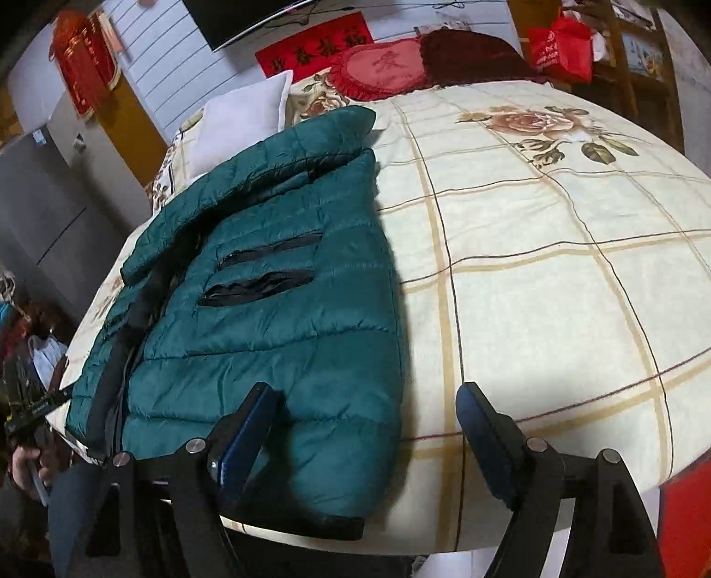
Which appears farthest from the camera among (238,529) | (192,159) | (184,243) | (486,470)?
(192,159)

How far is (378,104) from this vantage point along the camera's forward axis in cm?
65.1

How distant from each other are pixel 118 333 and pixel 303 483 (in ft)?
0.841

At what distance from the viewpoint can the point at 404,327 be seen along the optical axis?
150mm

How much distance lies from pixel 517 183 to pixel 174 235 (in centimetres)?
38.0

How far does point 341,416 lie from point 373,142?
16.02 inches

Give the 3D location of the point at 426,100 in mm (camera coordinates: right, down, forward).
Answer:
(156, -428, 528)

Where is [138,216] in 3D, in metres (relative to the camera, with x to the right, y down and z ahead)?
(-1.404, -0.505, 1.412)

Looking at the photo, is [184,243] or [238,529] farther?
[184,243]

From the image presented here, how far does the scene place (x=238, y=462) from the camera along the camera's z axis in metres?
0.068

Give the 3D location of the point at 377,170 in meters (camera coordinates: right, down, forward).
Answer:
(0.025, -0.136, 0.307)

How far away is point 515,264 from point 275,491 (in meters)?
0.168

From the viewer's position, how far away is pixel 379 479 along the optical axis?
0.086m

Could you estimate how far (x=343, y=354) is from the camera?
0.122 m

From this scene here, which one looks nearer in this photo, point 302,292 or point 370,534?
point 370,534

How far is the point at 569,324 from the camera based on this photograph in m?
0.111

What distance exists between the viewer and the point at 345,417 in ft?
0.333

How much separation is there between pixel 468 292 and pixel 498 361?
45mm

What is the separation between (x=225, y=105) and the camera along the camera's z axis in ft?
2.667

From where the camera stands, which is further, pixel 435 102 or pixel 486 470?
pixel 435 102

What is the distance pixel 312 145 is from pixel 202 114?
963 mm

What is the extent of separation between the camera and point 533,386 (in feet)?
0.332

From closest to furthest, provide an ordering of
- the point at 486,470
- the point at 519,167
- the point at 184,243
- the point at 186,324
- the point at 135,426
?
the point at 486,470 < the point at 135,426 < the point at 186,324 < the point at 519,167 < the point at 184,243
